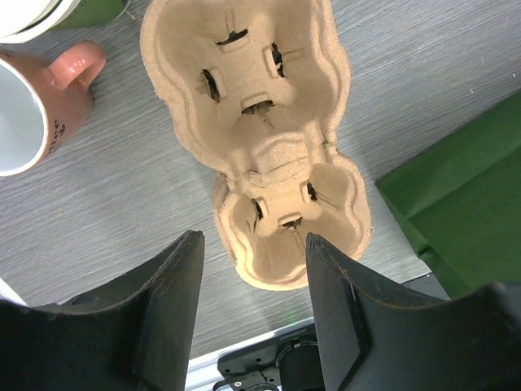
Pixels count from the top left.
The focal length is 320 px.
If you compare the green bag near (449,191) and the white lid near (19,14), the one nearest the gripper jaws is the white lid.
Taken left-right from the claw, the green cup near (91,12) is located 3.4 in left.
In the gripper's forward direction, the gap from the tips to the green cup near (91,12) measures 4.1 in.
